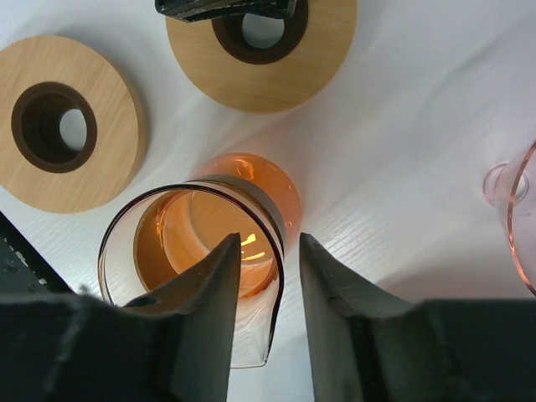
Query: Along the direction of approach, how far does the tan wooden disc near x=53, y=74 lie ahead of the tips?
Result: Still 0.12 m.
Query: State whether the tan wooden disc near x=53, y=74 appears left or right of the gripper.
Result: I'd say left.
